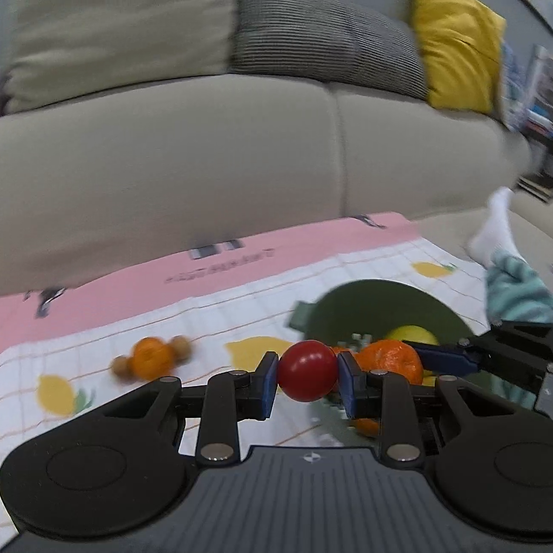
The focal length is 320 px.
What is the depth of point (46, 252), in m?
0.36
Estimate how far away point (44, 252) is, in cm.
35.7
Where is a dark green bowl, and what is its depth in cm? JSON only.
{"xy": [377, 298], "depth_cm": 35.3}
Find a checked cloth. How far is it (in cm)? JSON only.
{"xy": [97, 340], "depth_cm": 31.6}
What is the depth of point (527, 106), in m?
0.82
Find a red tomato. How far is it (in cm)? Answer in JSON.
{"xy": [307, 371], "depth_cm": 13.5}
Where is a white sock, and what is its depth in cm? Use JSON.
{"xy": [494, 230], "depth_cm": 58.0}
